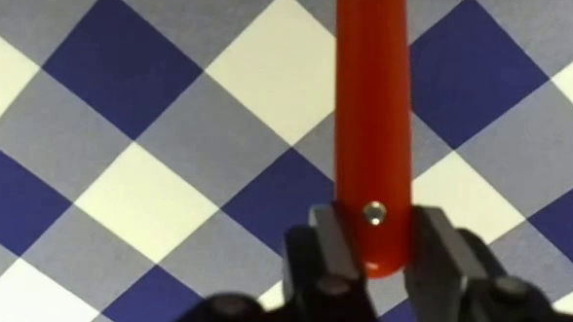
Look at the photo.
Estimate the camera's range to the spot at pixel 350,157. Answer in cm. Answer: 16.6 centimeters
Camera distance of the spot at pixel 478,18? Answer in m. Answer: 0.240 meters
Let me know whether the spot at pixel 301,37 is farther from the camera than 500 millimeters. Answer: no
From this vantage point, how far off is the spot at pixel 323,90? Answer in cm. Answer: 25.5 centimeters
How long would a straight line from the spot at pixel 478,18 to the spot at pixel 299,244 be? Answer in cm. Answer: 12.2 centimeters
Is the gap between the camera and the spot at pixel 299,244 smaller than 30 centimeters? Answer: yes
